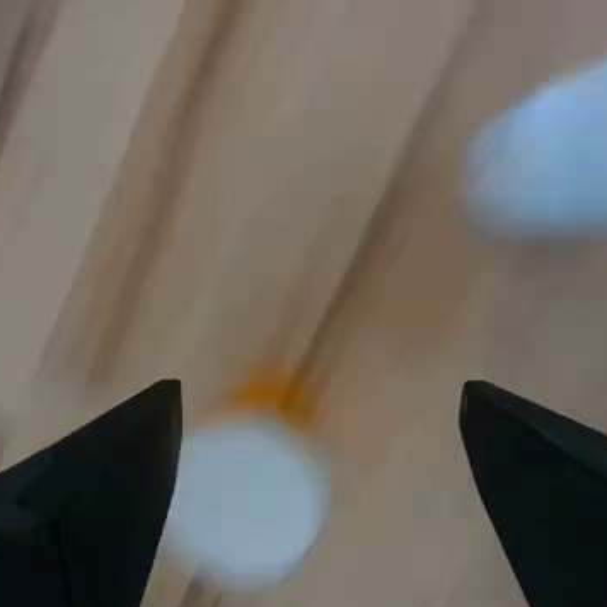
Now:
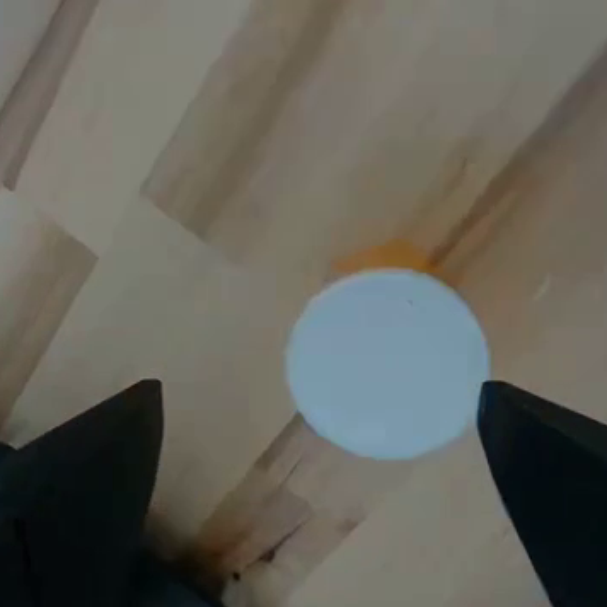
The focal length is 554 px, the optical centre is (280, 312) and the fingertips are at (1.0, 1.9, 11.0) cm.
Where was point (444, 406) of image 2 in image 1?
[285, 534]
